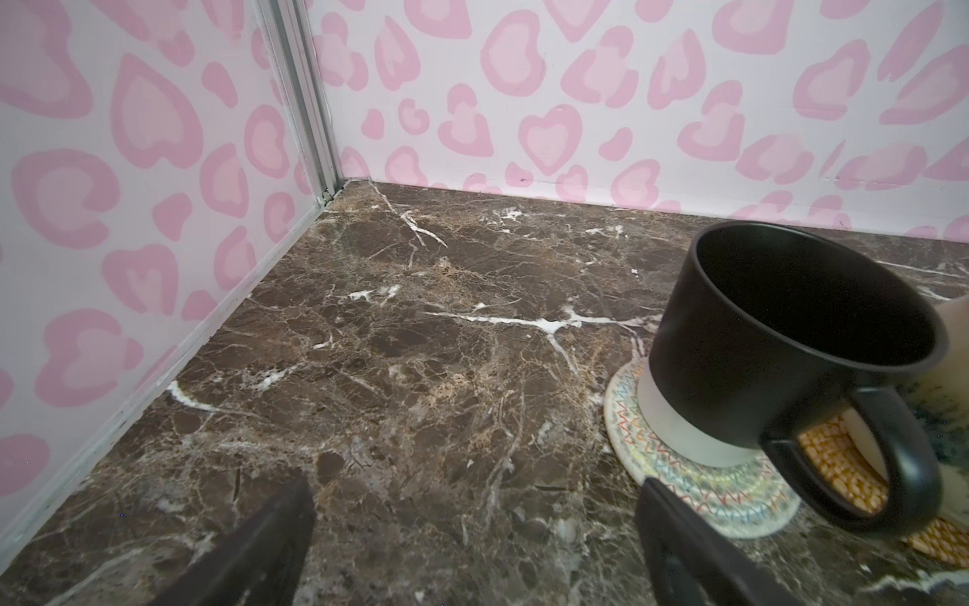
Where's the white coaster at 723,493 relative to the claw, left or right?
Right, I think.
What's the approach-axis offset to the white coaster at 723,493 from the fingertips?
About 0.058 m, forward only.
